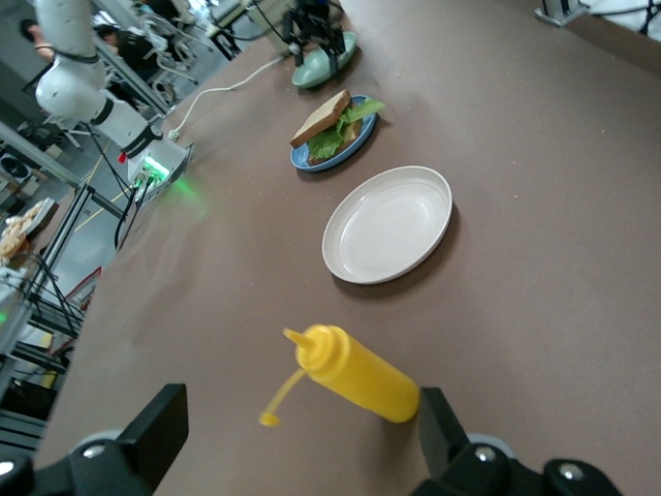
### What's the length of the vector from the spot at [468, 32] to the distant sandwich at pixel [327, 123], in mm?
327 millimeters

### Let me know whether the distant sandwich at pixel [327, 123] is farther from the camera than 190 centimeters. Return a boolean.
false

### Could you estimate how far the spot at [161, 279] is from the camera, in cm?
87.5 centimeters

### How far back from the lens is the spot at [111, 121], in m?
1.129 meters

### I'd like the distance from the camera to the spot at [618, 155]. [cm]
43.6 centimeters

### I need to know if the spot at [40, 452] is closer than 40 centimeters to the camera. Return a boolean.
false

